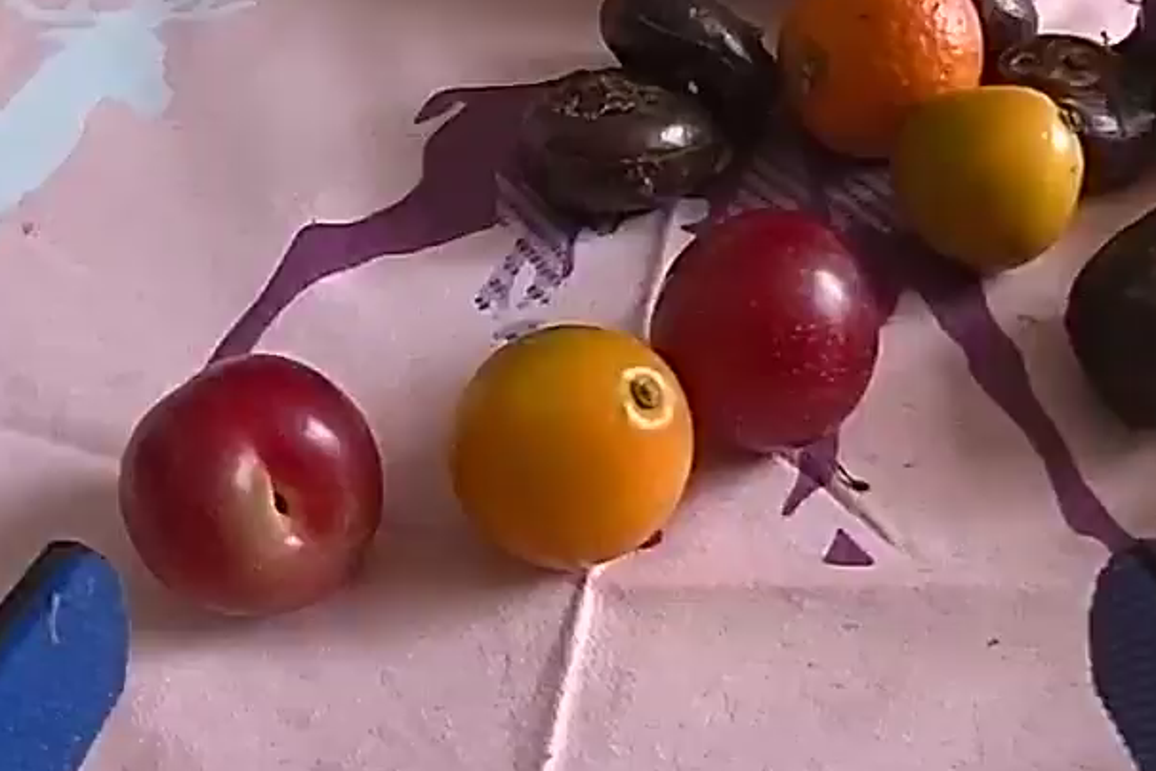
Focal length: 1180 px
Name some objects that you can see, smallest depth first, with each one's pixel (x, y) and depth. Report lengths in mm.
- orange fruit: [571, 447], 164 mm
- small red tomato: [769, 325], 181 mm
- orange fruit: [989, 178], 208 mm

